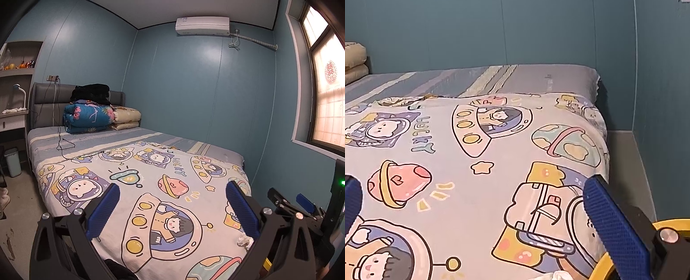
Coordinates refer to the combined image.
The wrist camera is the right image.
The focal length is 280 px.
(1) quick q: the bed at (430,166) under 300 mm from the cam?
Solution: No.
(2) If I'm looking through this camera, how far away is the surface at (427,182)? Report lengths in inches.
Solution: Close to 21.8 in.
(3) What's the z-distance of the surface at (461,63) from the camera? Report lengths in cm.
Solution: Roughly 186.1 cm.
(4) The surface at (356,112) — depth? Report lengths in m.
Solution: Depth: 0.971 m.
